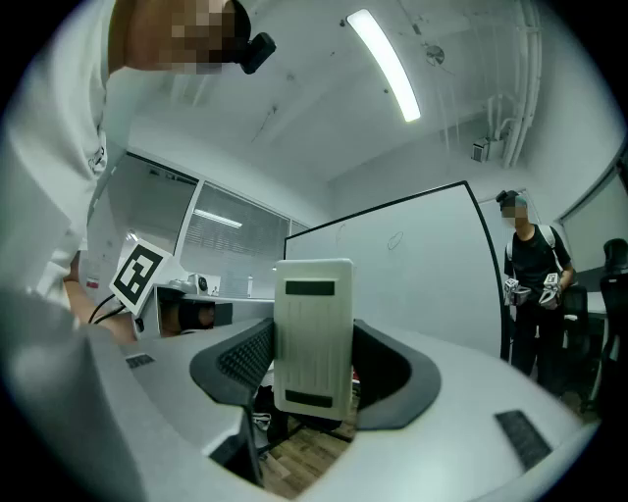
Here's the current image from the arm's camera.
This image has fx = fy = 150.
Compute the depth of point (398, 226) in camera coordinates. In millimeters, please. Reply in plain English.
The distance between the lens and point (398, 226) is 665 mm.
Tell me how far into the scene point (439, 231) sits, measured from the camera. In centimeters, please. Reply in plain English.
Point (439, 231) is at a depth of 54.5 cm.
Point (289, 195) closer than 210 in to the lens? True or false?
true
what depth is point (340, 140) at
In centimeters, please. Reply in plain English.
Point (340, 140) sits 220.1 cm from the camera.
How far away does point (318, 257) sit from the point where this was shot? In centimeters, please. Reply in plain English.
From the viewpoint of this photo, point (318, 257) is 92.1 cm away.
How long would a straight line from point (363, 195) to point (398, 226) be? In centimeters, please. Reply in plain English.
A straight line from point (363, 195) to point (398, 226) would be 220.4 cm long.
